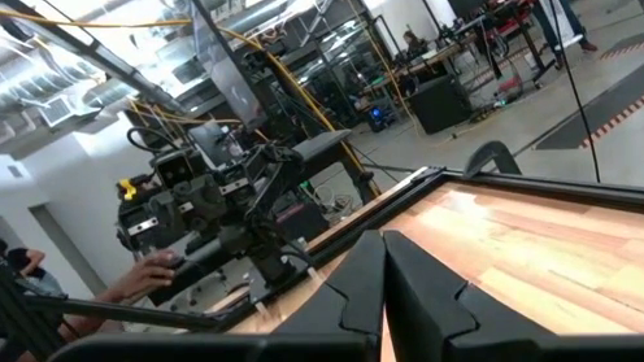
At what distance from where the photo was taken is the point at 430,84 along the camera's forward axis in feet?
15.685

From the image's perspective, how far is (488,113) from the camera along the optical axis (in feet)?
15.124

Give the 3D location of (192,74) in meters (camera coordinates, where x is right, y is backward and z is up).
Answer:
(-1.506, -5.022, 1.252)

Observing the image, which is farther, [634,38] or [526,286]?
[634,38]

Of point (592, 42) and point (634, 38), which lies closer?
point (634, 38)

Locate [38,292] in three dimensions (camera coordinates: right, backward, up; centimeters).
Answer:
(-44.9, -69.5, -17.7)

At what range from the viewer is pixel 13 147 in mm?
5182

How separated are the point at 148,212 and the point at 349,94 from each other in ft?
16.444

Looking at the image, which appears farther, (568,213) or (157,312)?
(157,312)

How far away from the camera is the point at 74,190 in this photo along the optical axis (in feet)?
17.458

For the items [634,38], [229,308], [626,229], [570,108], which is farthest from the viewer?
[634,38]

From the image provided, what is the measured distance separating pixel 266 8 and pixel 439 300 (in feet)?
18.747

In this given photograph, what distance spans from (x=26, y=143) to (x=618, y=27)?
7.091 metres

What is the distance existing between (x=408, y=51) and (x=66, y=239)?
189.81 inches

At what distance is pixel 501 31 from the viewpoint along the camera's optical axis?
15.178ft

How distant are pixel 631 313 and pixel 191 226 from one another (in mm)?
508

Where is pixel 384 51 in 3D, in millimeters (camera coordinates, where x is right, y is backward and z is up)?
(806, -5285, 1649)

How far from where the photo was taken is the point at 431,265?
0.083 meters

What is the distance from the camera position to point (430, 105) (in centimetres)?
486.7

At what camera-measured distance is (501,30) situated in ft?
15.137

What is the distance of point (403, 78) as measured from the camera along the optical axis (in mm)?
5247

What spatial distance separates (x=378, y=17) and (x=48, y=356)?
17.128 feet

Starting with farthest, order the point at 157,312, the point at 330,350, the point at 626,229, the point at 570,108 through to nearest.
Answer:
the point at 570,108 > the point at 157,312 > the point at 626,229 > the point at 330,350
